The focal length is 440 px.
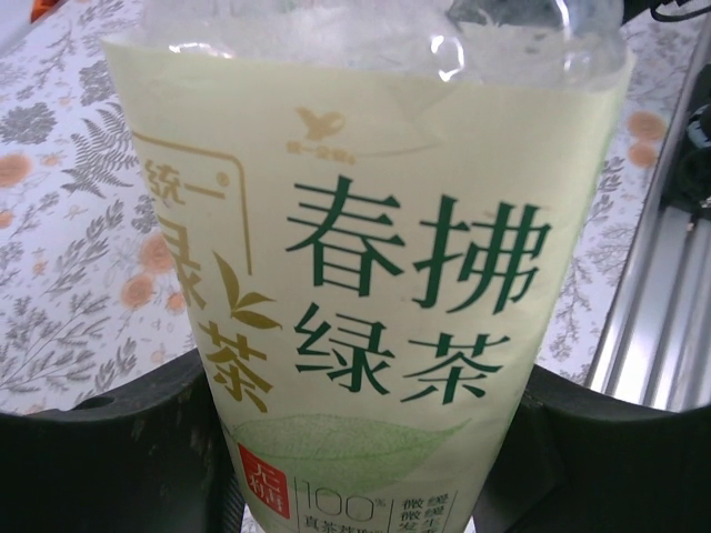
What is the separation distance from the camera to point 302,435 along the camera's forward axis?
6.9 cm

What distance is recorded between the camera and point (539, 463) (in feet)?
0.22

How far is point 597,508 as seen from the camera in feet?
0.19

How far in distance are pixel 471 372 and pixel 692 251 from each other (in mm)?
451

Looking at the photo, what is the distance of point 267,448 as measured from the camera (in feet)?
0.24

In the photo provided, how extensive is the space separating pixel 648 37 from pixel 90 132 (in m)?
0.64

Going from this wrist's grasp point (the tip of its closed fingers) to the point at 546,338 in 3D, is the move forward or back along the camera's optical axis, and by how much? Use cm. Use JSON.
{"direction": "forward", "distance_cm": 21.8}

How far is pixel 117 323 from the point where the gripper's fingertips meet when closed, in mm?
305

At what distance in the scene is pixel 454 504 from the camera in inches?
3.26

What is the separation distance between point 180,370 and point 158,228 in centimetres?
35.4

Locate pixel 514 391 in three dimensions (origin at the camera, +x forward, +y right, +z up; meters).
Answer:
(0.072, 0.027, -0.021)

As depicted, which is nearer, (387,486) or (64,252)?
(387,486)

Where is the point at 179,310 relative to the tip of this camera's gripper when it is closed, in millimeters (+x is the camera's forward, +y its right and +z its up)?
(229, -151, -19)

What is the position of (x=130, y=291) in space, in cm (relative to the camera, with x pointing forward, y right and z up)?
(38.6, -19.7, -2.1)

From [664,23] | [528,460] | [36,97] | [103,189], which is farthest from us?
[664,23]

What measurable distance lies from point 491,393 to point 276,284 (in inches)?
1.51

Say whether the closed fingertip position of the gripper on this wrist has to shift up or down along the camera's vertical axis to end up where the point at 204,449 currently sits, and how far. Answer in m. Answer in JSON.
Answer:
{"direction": "down", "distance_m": 0.020}

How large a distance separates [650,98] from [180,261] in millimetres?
570

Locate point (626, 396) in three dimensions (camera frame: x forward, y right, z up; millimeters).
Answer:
(349, 222, -105)

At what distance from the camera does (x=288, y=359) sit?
0.204 feet

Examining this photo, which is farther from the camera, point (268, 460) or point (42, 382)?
point (42, 382)

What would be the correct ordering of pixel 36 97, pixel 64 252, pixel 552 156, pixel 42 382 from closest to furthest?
1. pixel 552 156
2. pixel 42 382
3. pixel 64 252
4. pixel 36 97

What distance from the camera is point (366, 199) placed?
4.8 cm

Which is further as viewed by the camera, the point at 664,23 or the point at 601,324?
the point at 664,23

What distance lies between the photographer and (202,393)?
9.0 centimetres

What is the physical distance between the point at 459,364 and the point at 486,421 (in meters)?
0.02

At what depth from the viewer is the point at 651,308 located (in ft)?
1.24
